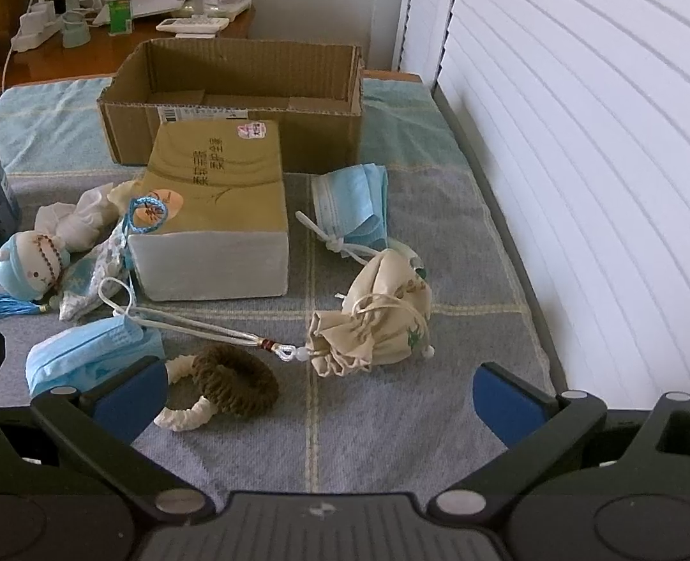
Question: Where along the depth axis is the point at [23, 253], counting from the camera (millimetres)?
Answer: 258

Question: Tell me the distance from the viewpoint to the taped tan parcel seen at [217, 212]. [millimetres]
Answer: 270

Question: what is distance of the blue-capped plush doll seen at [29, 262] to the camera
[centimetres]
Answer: 25.9

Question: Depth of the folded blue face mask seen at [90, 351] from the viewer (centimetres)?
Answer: 22.4

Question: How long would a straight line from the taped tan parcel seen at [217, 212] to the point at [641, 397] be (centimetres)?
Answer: 26.2

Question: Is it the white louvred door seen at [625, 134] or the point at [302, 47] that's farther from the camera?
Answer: point at [302, 47]

